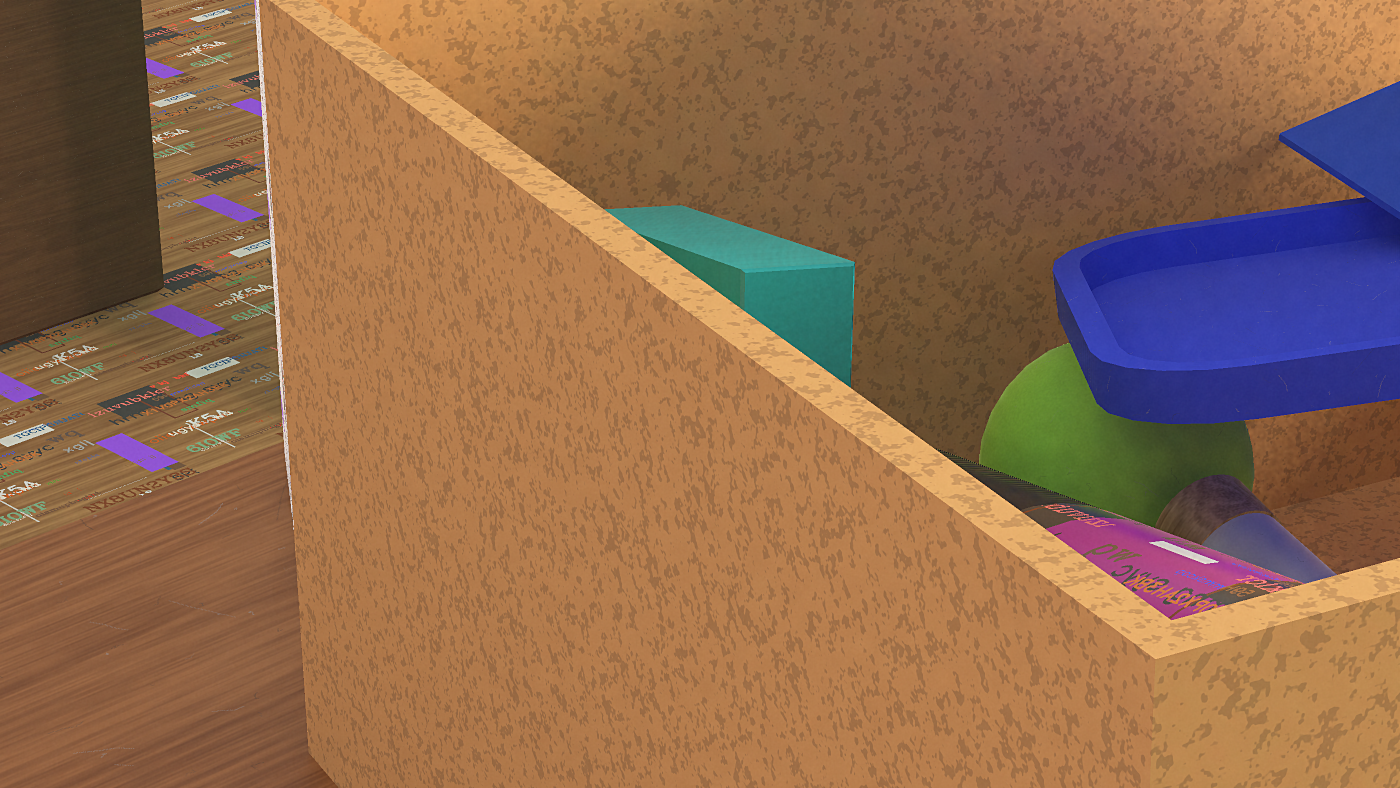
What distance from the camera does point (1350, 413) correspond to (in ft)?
3.704

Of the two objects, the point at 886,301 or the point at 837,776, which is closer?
the point at 837,776

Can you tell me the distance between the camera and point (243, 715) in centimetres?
102.5

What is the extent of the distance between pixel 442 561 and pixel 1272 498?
13.57 inches

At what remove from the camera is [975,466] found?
88.3cm

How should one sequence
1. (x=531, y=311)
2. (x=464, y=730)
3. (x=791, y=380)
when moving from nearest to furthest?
(x=791, y=380), (x=531, y=311), (x=464, y=730)

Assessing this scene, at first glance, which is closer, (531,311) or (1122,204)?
(531,311)

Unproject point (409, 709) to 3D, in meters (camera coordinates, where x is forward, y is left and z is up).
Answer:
(0.923, 0.074, -0.080)

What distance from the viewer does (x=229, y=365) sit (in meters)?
2.812

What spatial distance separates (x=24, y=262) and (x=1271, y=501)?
1859 mm

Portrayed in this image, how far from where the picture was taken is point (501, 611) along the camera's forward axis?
0.850 metres

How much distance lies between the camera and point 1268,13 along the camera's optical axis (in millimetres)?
1056

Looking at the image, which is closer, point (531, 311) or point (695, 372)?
point (695, 372)

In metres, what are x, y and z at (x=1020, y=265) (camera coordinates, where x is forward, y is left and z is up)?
(1.047, -0.092, 0.037)

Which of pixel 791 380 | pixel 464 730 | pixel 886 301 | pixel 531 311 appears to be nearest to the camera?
pixel 791 380

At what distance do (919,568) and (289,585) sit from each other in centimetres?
46.9

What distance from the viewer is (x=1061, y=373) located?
0.968 m

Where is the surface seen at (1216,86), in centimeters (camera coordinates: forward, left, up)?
(105.7, -15.0, 8.9)

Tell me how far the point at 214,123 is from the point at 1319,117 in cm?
235.3

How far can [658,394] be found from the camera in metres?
0.745

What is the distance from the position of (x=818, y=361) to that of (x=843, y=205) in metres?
0.163

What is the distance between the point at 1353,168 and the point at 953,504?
0.414 metres

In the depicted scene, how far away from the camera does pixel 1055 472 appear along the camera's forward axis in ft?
3.141
